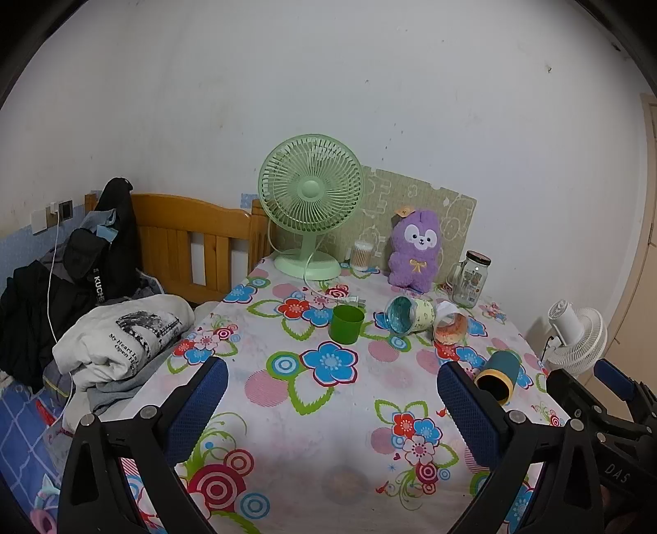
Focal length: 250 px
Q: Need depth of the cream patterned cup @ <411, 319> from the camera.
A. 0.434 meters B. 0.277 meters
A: A
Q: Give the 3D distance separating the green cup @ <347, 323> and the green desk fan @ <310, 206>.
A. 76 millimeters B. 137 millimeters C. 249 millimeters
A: C
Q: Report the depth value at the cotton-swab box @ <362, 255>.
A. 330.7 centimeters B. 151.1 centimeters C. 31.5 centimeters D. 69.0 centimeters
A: D
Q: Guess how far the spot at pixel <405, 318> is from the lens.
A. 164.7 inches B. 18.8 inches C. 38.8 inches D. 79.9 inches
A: B
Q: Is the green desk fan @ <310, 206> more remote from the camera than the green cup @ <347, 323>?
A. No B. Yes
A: B
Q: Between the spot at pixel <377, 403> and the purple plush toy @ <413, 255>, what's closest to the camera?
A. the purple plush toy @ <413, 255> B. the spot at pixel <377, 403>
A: B
